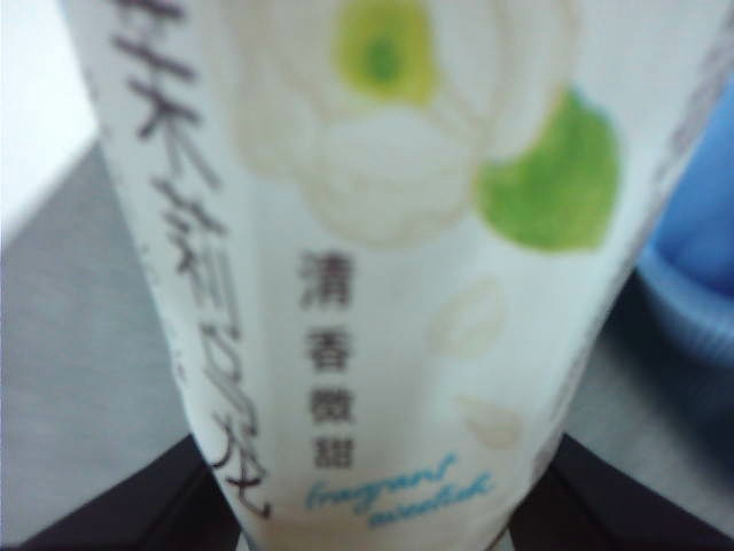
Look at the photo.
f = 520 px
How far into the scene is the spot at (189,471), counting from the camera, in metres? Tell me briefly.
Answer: The range from the camera to the spot at (189,471) is 0.085 m.
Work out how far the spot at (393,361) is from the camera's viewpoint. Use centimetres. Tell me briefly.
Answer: The camera sees the spot at (393,361) at a depth of 5.6 cm.
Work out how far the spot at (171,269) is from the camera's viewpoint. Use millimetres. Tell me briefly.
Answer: From where the picture was taken, the spot at (171,269) is about 58 mm away.
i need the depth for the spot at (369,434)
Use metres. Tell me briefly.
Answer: Along the camera's viewing axis, the spot at (369,434) is 0.060 m out.
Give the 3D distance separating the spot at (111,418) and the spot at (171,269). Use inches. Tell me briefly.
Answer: The distance from the spot at (111,418) to the spot at (171,269) is 10.7 in.
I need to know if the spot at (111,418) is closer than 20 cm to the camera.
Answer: no
